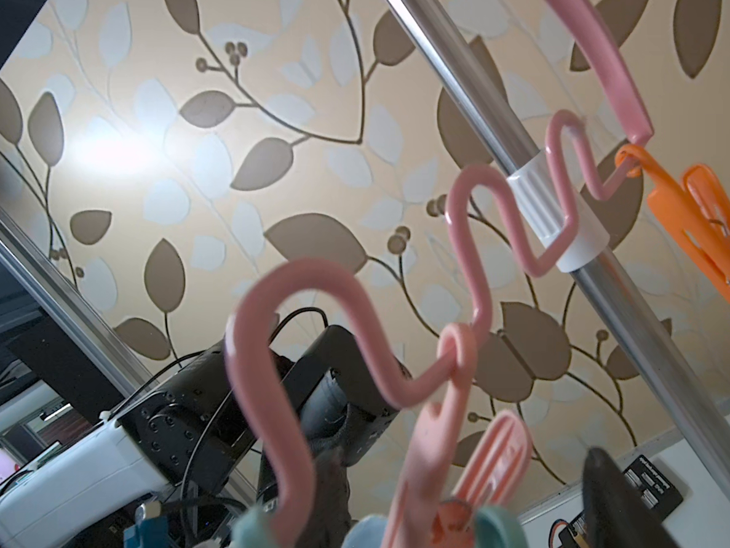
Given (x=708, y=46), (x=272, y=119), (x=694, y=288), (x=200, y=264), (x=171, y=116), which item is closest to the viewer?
(x=708, y=46)

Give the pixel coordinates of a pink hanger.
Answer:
(610,64)

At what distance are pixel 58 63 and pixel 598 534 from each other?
0.853 meters

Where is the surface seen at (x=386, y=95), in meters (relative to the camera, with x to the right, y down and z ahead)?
(0.032, -0.221, 0.540)

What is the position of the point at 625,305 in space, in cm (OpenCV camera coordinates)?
(12.1, 1.4, 17.2)

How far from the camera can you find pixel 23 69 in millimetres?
724

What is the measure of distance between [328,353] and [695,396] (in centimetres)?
21.6

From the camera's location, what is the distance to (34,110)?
2.433 feet

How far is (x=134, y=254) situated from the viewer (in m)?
0.769

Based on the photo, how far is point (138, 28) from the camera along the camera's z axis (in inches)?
24.99

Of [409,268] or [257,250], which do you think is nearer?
[409,268]

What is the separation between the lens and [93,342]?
0.825 metres

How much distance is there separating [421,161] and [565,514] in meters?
0.487

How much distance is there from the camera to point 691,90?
40.3 centimetres

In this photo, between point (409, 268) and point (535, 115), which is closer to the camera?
point (535, 115)

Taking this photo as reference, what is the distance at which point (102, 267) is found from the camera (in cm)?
80.2

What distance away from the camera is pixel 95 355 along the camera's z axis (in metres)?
0.825

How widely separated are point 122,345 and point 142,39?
0.477 metres
